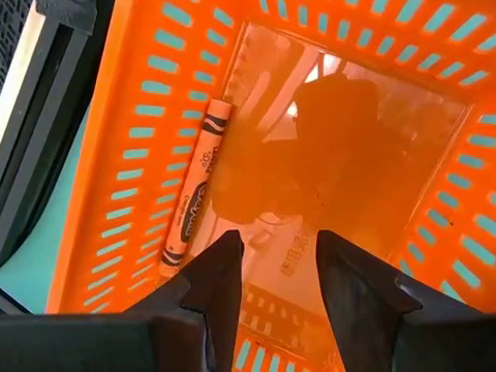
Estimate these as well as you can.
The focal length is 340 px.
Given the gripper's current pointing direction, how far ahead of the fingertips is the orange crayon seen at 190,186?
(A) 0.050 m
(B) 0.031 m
B
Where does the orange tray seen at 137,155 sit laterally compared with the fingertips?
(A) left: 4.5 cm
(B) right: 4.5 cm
A
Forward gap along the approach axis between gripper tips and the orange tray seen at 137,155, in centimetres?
0.5 cm
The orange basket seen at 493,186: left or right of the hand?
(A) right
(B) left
A
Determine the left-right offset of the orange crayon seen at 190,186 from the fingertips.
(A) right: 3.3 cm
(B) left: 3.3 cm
B
